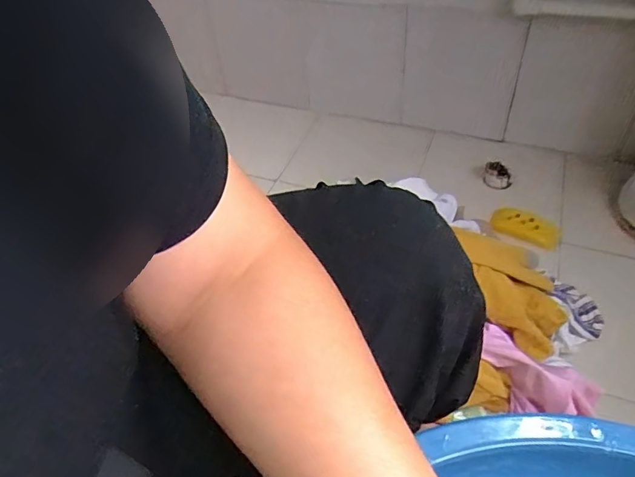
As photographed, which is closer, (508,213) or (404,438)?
(404,438)

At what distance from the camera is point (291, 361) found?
23.7 centimetres

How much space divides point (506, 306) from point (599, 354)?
11.39 inches

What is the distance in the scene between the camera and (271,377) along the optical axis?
0.235 metres

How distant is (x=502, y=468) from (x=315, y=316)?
181 mm

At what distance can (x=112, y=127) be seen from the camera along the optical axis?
9.90 inches

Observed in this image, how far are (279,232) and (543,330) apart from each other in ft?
1.909

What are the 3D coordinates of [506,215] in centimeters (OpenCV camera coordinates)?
(37.4, -4.6, 95.3)

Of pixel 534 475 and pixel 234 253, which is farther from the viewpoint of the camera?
pixel 534 475

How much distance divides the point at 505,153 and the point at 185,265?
1072 millimetres

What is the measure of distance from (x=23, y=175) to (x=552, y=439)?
0.360 meters

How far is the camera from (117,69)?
0.764ft

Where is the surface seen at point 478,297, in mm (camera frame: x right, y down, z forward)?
(110, 40, 327)

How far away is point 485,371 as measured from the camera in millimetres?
671

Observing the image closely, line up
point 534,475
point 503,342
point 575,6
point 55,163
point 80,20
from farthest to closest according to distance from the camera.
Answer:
point 575,6
point 503,342
point 534,475
point 55,163
point 80,20

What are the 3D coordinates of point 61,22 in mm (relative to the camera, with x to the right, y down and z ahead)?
(-122, -103, 229)

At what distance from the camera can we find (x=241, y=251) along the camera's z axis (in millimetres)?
245

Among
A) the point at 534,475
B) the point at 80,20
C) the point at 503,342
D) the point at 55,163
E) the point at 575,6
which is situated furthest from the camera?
the point at 575,6

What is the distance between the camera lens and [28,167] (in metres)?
0.264

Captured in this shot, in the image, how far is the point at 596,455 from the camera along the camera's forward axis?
31.7cm

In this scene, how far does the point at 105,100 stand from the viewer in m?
0.244

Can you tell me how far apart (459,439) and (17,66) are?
1.106ft

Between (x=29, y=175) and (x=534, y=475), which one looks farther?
(x=534, y=475)
